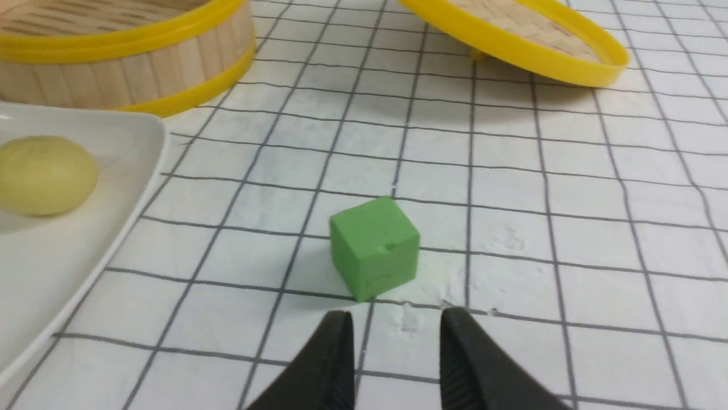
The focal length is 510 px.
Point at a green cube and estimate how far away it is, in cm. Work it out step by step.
Location: (375, 235)
Opposite edges: (357, 206), (393, 287)
Size in pixels = √((393 - 357)² + (287 - 206)²) = 89 px
Physical size ≈ 4.5 cm
Distance = focal length × physical size / size in pixels = 510 × 4.5 / 89 = 25.8 cm
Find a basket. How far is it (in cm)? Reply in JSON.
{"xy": [145, 56], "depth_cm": 34.6}
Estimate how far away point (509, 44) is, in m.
0.334
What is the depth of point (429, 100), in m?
0.403
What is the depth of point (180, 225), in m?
0.299
